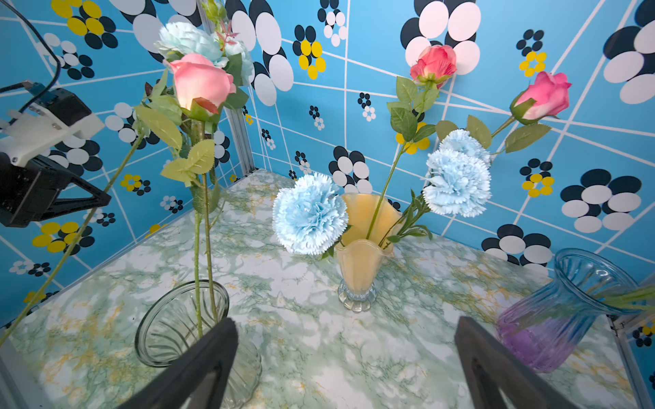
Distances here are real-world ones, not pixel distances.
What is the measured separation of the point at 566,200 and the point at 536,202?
0.163 ft

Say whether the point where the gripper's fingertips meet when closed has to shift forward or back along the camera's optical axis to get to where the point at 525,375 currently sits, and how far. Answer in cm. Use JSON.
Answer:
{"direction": "back", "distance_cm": 3.0}

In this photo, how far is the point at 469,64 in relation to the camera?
1.494 feet

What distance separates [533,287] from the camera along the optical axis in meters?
0.582

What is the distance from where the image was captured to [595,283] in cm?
36.5

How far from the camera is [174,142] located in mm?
248

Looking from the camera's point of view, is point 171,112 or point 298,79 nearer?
point 171,112

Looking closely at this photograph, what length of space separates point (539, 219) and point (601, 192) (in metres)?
0.115

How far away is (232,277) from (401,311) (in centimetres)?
40.8

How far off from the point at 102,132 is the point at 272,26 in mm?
499

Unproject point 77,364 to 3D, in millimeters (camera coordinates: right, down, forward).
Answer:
(-471, 275, 410)

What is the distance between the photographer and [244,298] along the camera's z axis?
0.520 m

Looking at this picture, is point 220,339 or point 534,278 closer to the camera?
point 220,339

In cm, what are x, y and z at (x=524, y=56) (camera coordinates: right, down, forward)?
(33.1, -24.2, 41.2)

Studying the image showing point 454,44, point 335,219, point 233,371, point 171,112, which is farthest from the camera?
point 454,44

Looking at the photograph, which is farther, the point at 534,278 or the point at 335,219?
the point at 534,278

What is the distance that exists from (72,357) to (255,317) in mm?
317

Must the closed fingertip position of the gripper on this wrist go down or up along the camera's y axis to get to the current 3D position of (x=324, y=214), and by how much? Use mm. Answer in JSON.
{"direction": "up", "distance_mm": 39}

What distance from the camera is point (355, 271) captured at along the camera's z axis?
0.411 m

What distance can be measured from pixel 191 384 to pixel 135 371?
52.1cm

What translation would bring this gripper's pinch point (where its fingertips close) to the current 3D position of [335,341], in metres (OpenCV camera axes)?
(-0.010, 0.216, 0.366)

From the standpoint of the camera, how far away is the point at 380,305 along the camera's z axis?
525mm

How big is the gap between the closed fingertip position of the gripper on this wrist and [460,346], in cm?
4.8

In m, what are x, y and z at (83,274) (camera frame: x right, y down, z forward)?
(-0.672, 0.182, 0.596)

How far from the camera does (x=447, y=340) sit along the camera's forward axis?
47.5 centimetres

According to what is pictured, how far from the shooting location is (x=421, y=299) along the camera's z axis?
0.544 meters

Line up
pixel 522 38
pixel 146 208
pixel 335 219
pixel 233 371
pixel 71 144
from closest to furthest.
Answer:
pixel 335 219
pixel 233 371
pixel 522 38
pixel 71 144
pixel 146 208
